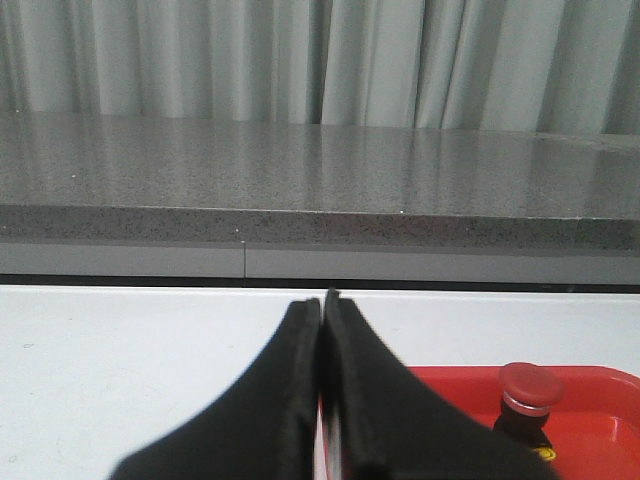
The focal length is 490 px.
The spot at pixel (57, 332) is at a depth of 487 millimeters.
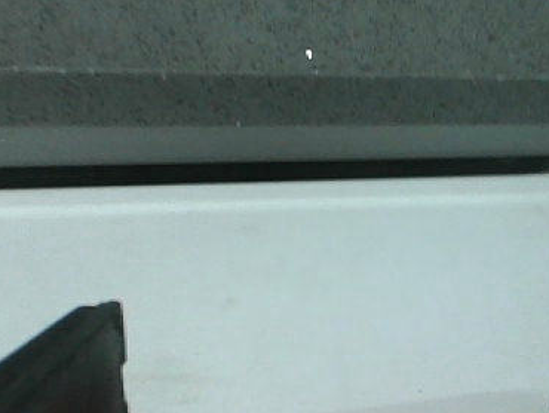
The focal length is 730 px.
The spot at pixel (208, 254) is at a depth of 441 millimeters.
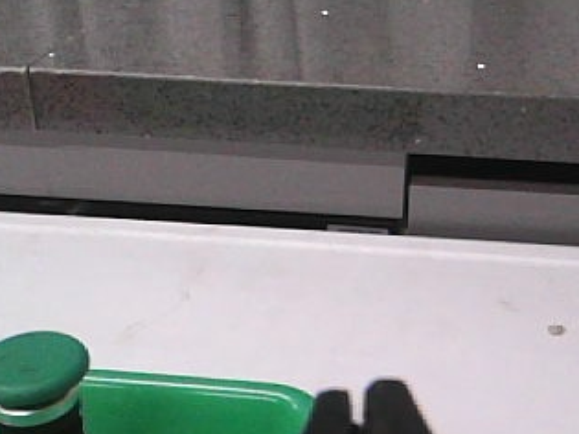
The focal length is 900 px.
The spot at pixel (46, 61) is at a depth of 554 millimeters.
